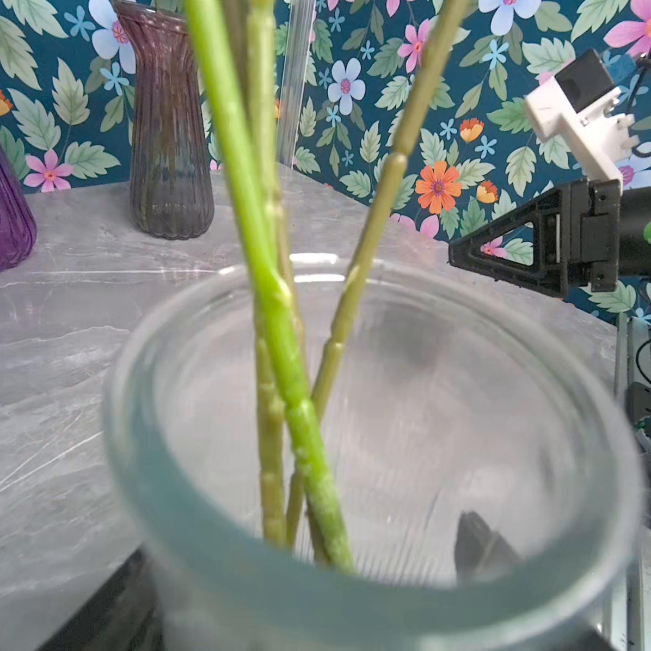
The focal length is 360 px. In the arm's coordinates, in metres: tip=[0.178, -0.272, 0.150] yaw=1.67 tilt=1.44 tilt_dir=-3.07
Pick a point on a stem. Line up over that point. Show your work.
Stem: at (331, 513)
Going straight down, the gripper lands at: (327, 539)
Offset right in the picture ≈ -0.002 m
Offset up in the picture ≈ -0.005 m, ignoring height (the point only appears above the landing spot because of the viewpoint)
Picture right, in the arm's axes = (cos(yaw), sin(yaw)) = (cos(1.67), sin(1.67)) = (-0.099, 0.995)
Picture up, in the arm's axes = (-sin(yaw), cos(yaw)) = (-0.995, -0.099)
Move = offset right × picture right + offset up × picture up = -0.002 × (-0.099, 0.995) + (-0.005) × (-0.995, -0.099) = (0.005, -0.001) m
Target = tip + move = (0.178, -0.272) + (0.005, -0.001) = (0.183, -0.273) m
Distance to move = √(0.005² + (-0.001)²) = 0.005 m
Lined up already (within 0.02 m)? 0.005 < 0.02, so yes
